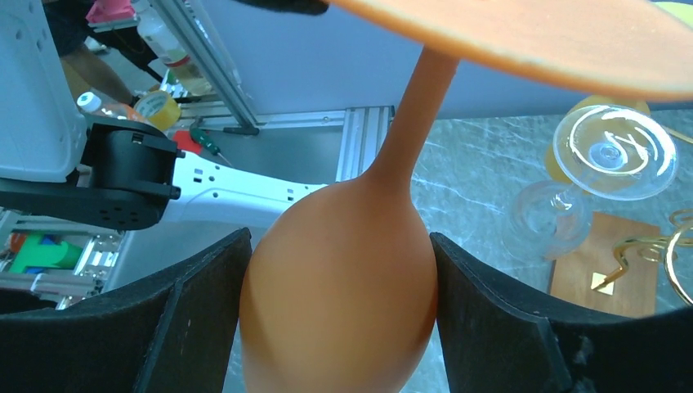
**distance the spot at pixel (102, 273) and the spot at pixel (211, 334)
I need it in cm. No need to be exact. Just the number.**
71

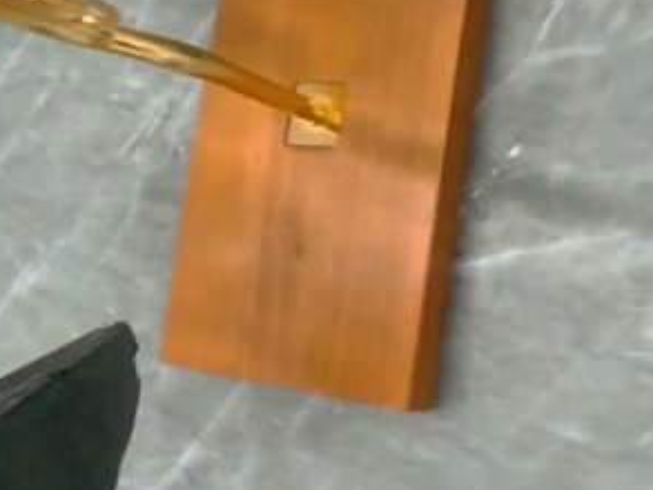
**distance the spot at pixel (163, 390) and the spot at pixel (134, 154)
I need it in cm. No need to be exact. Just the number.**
11

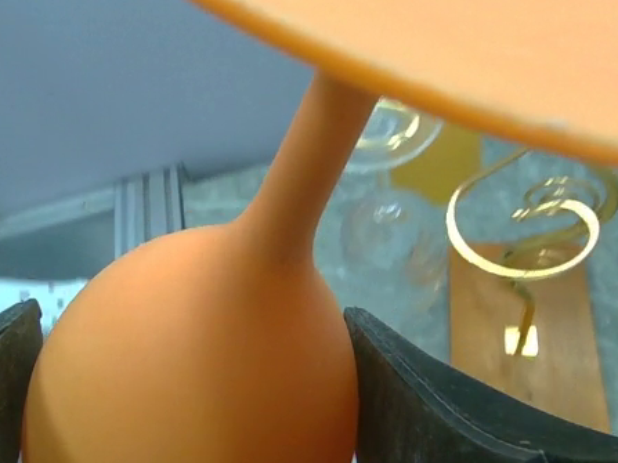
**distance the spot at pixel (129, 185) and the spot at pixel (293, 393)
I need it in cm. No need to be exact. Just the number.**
73

